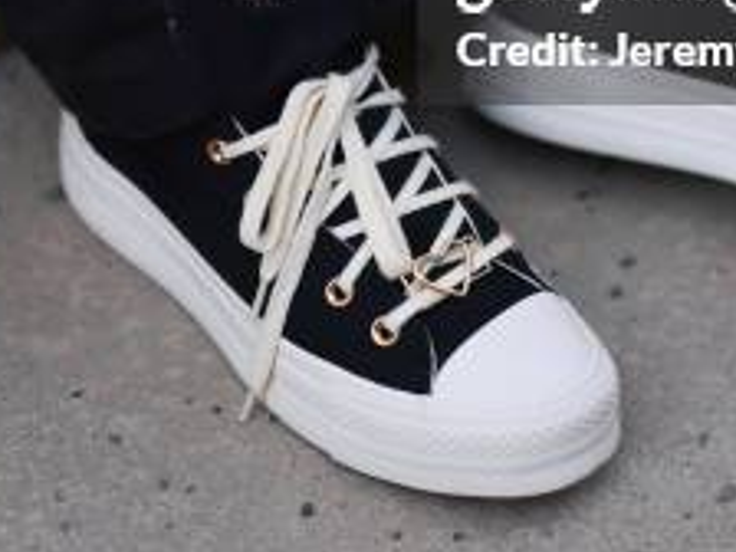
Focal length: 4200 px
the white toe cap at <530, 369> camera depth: 1.54 metres.
